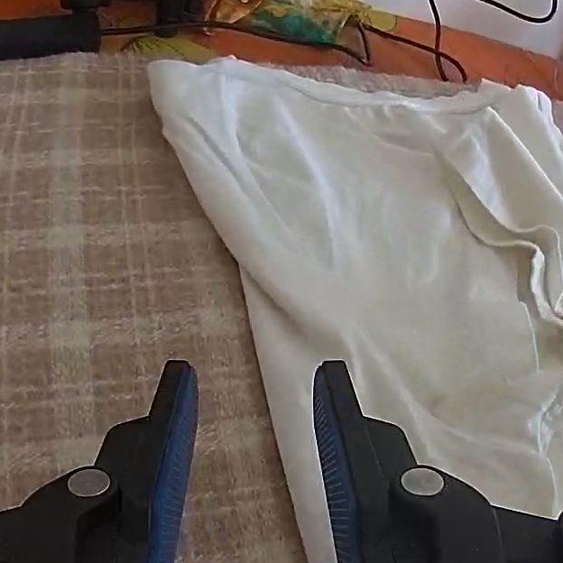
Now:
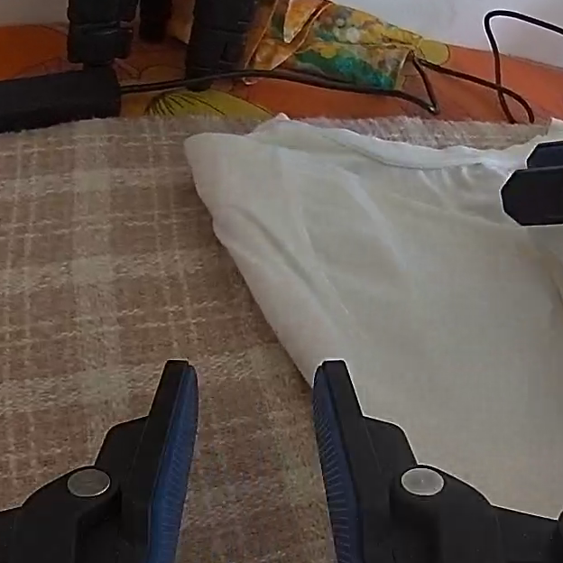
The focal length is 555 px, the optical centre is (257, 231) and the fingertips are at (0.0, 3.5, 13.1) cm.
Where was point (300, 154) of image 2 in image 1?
[238, 82]
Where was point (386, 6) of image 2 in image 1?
out of view
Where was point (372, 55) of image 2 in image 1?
[317, 16]
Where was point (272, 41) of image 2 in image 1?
[231, 0]
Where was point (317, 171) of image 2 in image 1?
[250, 94]
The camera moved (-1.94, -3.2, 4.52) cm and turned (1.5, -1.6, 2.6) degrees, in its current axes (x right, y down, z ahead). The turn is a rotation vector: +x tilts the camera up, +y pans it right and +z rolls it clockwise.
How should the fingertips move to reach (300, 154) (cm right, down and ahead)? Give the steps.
Same point in image 1: (238, 82)
Lens distortion: too large to triangulate
Depth by eye ≈ 19.4 cm
Right of the camera = (x − centre x) × depth / focal length = (300 − 257) × 19.4 / 555 = 1.5 cm
Down from the camera = (y − centre y) × depth / focal length = (154 − 231) × 19.4 / 555 = -2.7 cm
From the fingertips = (right, down, depth) − fingertips = (1.5, -2.7, 19.4) − (0.0, 3.5, 13.1) = (1.5, -6.2, 6.3) cm
Would closing now pinch that exact spot? no
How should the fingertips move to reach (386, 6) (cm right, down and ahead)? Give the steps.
Same point in image 1: out of view, so can't triangulate
Depth by eye ≈ 30.1 cm
Right of the camera ≈ 7.6 cm
Down from the camera ≈ -13.2 cm
From the fingertips = (right, down, depth) − fingertips = (7.6, -13.2, 30.1) − (0.0, 3.5, 13.1) = (7.6, -16.7, 17.0) cm
Would closing now pinch that exact spot? no
